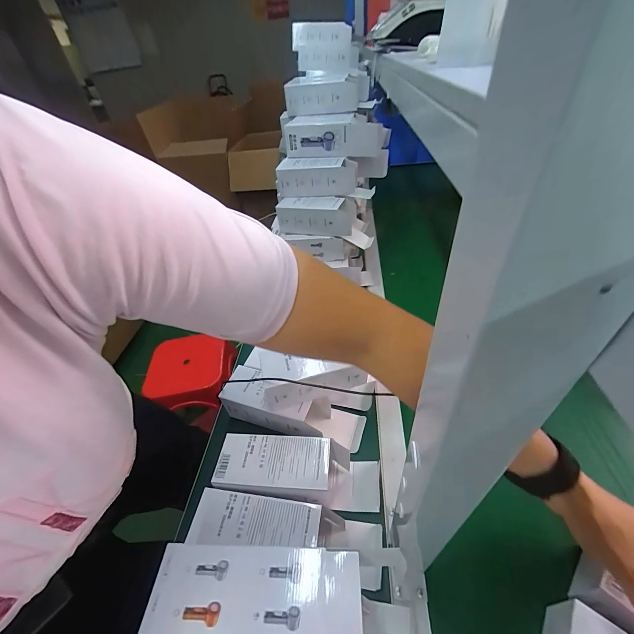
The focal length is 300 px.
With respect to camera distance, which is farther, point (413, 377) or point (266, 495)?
point (266, 495)

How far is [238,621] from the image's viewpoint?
260mm

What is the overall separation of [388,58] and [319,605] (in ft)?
3.186

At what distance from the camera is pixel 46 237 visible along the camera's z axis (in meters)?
0.141

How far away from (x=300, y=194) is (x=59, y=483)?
28.44 inches

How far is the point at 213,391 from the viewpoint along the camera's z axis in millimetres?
1062

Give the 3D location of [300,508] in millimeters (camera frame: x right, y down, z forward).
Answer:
(-21, 243, 382)

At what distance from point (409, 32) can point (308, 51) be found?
35.5 centimetres

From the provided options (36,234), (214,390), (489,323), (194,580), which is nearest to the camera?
(489,323)

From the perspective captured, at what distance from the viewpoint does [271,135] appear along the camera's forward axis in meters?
1.715

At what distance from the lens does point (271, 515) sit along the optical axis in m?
0.382

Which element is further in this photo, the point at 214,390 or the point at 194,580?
the point at 214,390

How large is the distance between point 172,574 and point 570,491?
1.213 ft

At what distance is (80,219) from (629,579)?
478mm

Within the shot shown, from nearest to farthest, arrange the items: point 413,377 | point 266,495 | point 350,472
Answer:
point 413,377 < point 266,495 < point 350,472

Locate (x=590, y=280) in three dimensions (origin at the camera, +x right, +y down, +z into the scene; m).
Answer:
(0.072, -0.009, 0.079)

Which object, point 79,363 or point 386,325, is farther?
point 386,325

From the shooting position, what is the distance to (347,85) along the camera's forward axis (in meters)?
0.784

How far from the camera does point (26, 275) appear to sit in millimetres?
144

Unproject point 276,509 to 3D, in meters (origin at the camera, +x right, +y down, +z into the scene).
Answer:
(-0.052, 0.247, 0.387)

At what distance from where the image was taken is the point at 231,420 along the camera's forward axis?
57.0 centimetres

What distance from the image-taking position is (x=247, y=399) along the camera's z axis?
0.509 m

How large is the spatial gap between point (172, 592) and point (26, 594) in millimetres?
126
